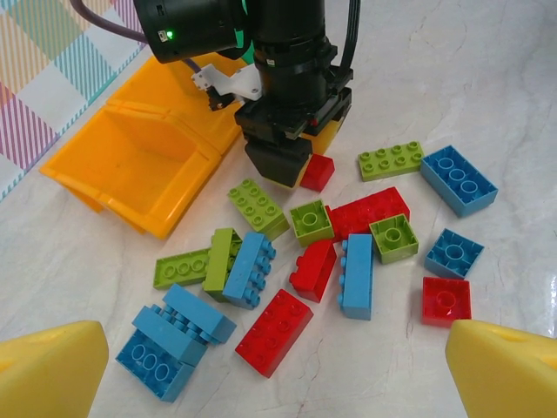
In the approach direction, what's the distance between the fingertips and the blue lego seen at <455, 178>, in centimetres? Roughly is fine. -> 23
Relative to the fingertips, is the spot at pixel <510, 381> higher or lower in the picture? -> lower
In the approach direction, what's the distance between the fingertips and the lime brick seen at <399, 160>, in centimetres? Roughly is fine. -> 26
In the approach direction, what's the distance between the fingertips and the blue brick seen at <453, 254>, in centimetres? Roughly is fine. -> 16
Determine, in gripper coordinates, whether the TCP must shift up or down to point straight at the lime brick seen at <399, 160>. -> down
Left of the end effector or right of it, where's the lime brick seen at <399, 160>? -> right
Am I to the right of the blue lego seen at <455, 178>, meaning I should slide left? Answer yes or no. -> no
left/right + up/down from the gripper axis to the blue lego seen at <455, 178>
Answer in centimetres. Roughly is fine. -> right 17, down 4
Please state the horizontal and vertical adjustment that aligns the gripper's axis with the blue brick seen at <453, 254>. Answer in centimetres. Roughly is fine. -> right 14, down 8
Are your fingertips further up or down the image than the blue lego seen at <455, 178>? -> down
